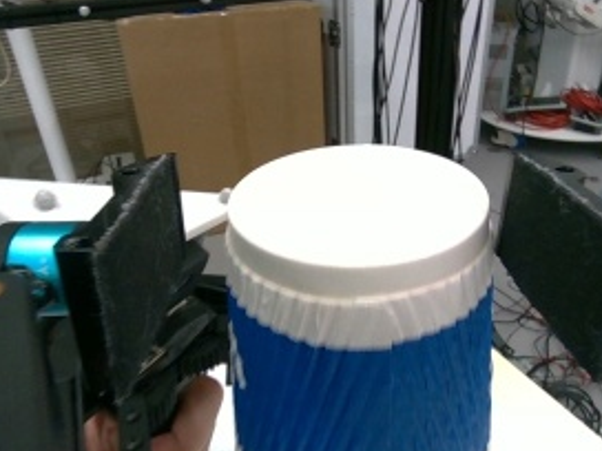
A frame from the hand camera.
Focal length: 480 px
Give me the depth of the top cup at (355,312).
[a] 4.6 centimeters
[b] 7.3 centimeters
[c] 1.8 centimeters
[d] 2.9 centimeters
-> b
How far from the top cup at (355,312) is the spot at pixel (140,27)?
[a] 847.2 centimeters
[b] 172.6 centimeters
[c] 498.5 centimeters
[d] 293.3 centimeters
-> b
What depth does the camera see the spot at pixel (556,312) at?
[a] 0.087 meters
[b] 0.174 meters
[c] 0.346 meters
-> a
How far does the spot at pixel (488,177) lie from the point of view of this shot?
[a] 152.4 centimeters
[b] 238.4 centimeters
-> b
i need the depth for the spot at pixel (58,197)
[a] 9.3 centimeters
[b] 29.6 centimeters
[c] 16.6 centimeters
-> c
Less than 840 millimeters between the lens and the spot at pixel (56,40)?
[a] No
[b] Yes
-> a
